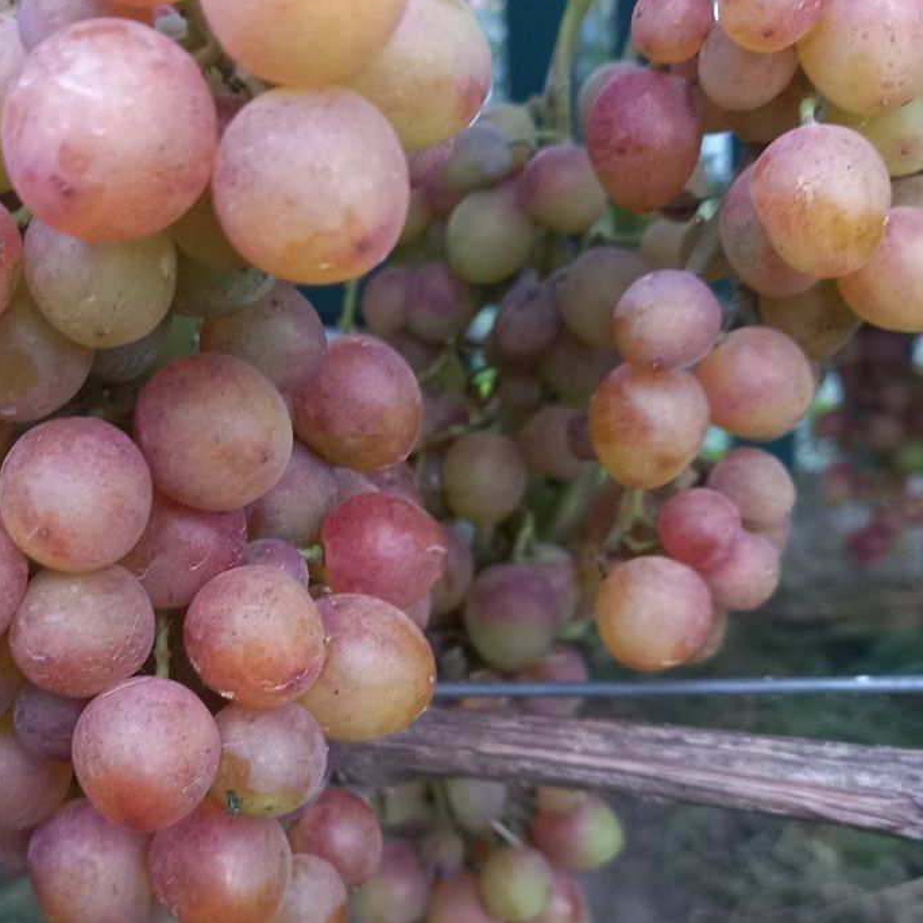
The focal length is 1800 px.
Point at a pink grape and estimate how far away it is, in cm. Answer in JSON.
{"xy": [96, 134], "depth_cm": 18.2}
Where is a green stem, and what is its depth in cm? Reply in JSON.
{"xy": [584, 2], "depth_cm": 35.5}
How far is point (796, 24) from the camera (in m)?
0.24
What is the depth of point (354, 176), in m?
0.18
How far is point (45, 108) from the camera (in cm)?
18.4
